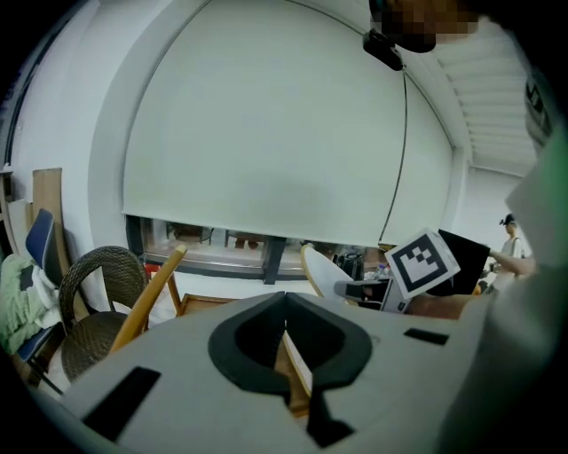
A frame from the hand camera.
Q1. The pale blind near [284, 151] — depth?
A1. around 59.3 cm

Q2. Distance of point [267, 287] from the lens?
A2. around 81.8 cm

Q3. Determine whether point [391, 143] is positioned at a distance of less than 180 cm from the camera. Yes or no?
A3. yes

